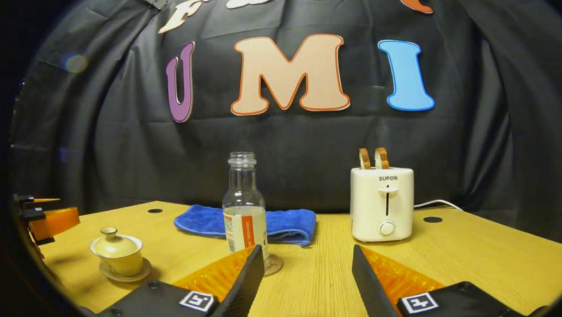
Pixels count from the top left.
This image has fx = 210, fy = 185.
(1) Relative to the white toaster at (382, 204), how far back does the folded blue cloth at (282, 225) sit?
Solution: roughly 3.2 inches
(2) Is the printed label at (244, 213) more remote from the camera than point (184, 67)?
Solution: no
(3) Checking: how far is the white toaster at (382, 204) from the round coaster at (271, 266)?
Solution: roughly 9.1 inches
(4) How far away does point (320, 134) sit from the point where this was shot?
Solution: roughly 23.0 inches
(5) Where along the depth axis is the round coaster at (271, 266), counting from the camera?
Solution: roughly 11.4 inches
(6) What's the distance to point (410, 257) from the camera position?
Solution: roughly 10.0 inches
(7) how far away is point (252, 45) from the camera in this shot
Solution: roughly 24.4 inches
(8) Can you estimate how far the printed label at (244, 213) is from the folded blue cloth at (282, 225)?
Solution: roughly 7.0 inches
